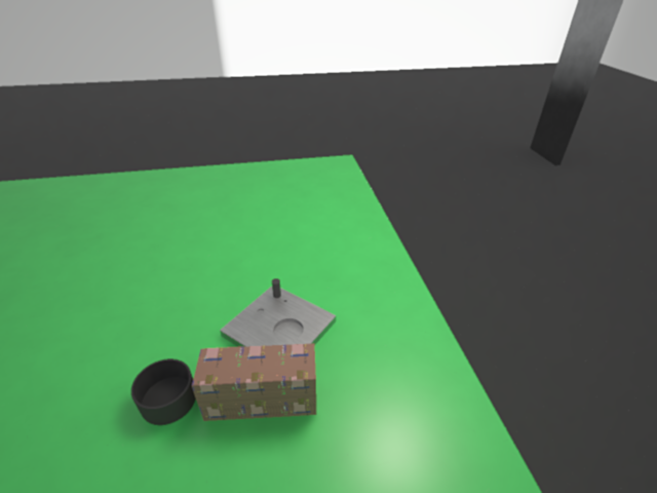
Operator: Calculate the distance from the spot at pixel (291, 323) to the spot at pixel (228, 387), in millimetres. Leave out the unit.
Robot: 186
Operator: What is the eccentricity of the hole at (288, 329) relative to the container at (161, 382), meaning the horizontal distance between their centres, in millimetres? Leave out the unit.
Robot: 194
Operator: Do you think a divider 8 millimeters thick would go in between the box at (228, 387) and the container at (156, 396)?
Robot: yes
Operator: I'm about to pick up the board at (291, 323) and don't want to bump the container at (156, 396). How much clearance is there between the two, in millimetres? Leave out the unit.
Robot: 82
